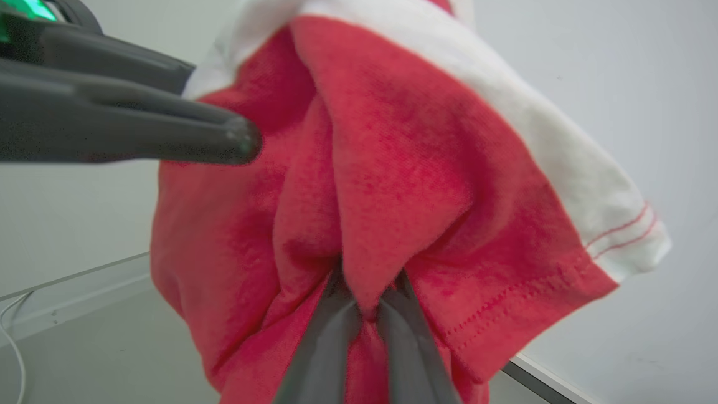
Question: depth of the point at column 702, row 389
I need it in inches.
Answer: approximately 16.5 inches

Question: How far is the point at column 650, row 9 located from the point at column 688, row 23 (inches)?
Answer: approximately 2.1 inches

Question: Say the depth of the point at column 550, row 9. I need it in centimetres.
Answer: approximately 49.2 centimetres

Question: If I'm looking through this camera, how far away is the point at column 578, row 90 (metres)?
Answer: approximately 0.487 metres

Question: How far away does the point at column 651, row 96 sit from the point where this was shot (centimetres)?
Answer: approximately 42.2 centimetres

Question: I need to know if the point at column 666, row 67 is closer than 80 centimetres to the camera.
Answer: yes

